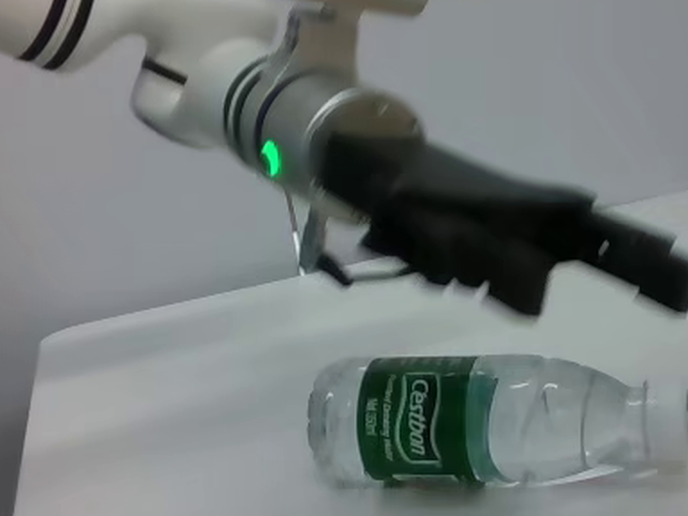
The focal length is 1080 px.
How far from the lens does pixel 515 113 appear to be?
0.94 meters

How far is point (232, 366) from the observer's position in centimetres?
73.4

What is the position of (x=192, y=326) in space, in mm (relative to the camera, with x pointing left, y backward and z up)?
(114, -834, -52)

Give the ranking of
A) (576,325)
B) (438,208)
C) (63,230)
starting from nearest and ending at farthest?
1. (438,208)
2. (576,325)
3. (63,230)

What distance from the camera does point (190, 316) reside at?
0.87m

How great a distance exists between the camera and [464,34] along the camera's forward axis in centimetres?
91.9

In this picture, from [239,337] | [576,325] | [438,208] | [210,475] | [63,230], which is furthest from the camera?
[63,230]

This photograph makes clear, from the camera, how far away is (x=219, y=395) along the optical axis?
69.0 cm

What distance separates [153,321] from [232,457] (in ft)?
0.96

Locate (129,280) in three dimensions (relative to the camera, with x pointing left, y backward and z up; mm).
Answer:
(176, -918, -19)

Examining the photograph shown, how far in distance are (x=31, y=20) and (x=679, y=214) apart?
58.7 centimetres

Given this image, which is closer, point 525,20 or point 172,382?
point 172,382

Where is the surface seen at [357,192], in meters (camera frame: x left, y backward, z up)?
(-0.005, -0.424, 0.026)

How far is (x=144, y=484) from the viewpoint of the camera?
0.58 metres

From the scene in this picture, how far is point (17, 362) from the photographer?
3.008ft

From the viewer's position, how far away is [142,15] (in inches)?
21.53

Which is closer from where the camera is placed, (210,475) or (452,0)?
(210,475)

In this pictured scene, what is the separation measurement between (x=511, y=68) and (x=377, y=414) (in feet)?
1.66

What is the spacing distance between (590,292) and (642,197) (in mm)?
260

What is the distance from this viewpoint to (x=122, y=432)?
658 millimetres

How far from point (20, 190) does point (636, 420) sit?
577 mm

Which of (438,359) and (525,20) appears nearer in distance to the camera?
(438,359)

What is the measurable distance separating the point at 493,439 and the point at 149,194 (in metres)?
0.50
